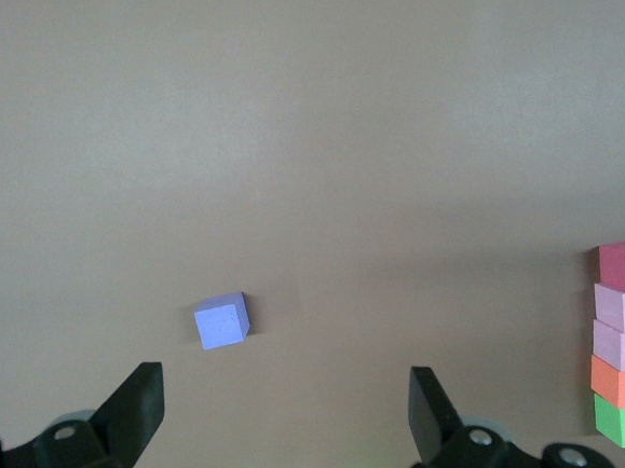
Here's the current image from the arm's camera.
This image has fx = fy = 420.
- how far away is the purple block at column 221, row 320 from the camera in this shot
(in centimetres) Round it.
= 61
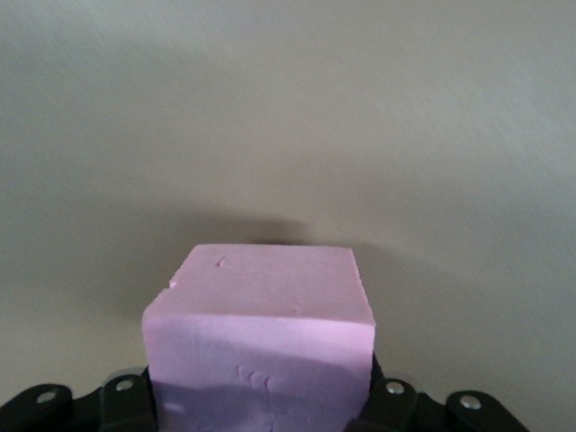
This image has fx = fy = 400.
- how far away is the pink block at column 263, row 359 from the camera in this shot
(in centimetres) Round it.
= 11
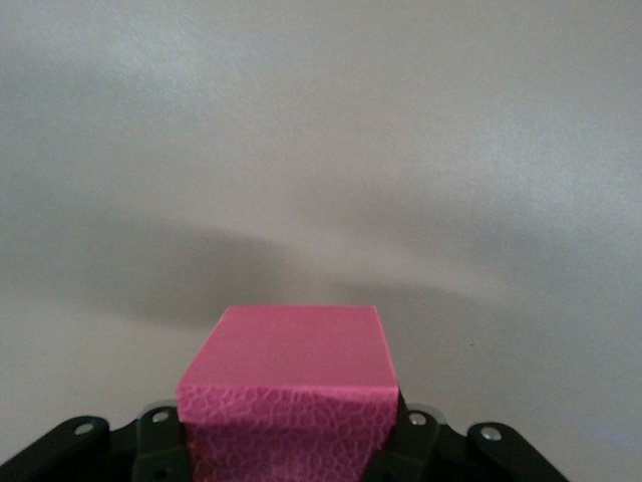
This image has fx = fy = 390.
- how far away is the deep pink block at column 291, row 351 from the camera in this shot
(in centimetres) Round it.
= 13
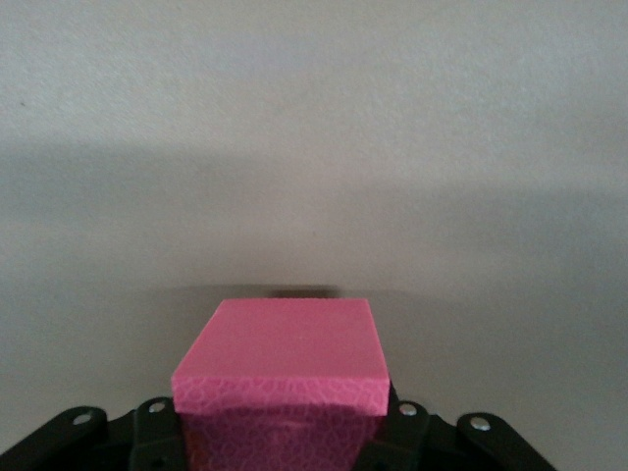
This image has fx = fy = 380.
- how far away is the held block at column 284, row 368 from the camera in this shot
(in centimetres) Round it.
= 11
